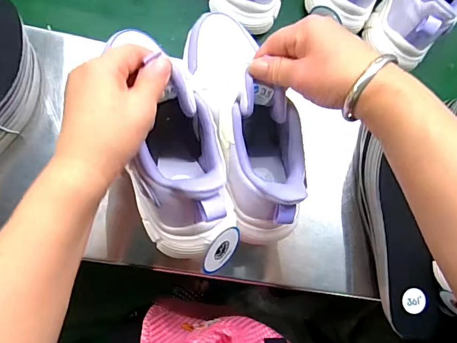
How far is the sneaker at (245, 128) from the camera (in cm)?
38.0
